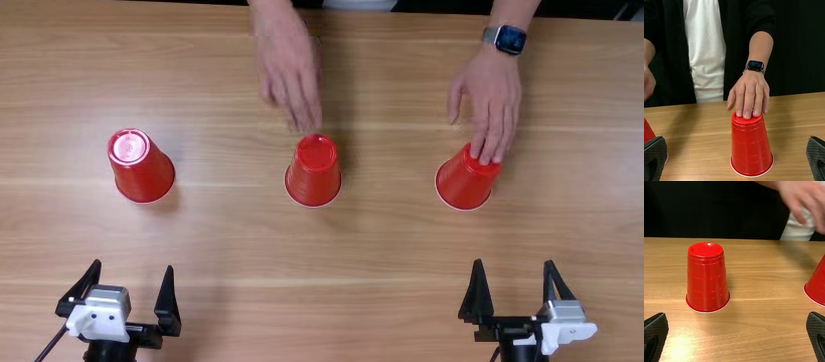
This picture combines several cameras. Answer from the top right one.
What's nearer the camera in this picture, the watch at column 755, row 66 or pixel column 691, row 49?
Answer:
The watch at column 755, row 66 is closer to the camera.
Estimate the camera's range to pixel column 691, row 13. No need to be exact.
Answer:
About 56cm from the camera.
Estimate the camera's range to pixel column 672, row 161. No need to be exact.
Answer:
Roughly 35cm from the viewpoint.
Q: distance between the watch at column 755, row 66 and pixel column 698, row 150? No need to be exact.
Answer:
Around 26cm.
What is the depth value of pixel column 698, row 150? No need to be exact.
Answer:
Roughly 38cm from the viewpoint.
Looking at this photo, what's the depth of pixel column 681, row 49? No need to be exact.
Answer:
Maybe 60cm.
